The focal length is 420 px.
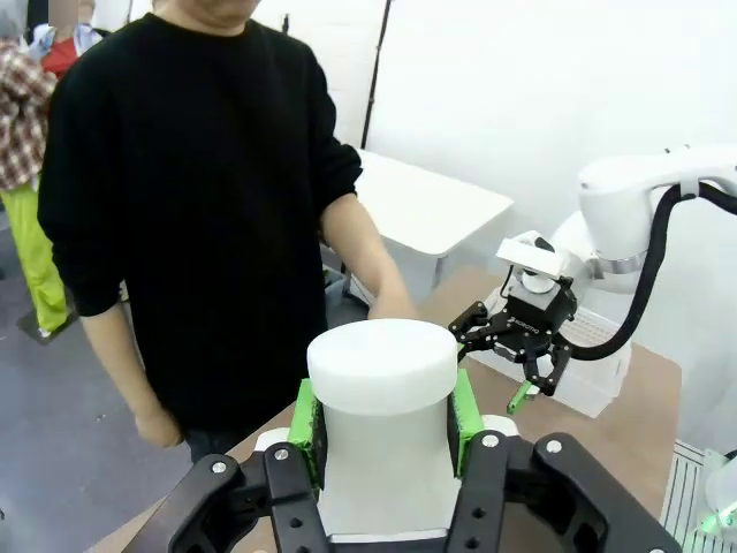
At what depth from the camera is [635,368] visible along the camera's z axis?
2.426 feet

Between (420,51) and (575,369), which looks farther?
(420,51)

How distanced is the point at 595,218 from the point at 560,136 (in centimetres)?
110.1

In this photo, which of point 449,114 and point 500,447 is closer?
point 500,447

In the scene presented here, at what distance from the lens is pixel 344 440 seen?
117 mm

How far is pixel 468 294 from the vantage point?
895 mm

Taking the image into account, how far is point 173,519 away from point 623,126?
5.256 feet

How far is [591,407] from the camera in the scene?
0.621 meters

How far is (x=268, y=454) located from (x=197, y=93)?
477mm

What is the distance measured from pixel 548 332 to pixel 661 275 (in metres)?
1.257

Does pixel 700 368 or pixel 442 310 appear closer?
pixel 442 310

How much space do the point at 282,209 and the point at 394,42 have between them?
1376 mm

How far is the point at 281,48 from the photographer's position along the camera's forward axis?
540 millimetres

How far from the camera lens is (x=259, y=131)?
1.695 ft

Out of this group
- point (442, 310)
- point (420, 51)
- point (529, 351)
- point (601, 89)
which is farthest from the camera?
point (420, 51)

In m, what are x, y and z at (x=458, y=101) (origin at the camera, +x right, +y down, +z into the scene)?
(0.365, -0.725, 1.548)

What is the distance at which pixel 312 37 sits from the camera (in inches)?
81.37

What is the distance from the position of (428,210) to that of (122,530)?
1.068 metres

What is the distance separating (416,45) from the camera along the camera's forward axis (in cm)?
153.1

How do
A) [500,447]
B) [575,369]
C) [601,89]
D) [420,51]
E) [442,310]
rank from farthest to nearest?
[420,51], [601,89], [442,310], [575,369], [500,447]

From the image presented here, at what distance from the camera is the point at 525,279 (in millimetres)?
461

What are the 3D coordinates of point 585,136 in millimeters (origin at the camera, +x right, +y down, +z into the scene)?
(787, -527, 1308)

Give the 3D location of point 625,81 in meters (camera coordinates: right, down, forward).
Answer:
(0.899, -0.701, 1.140)
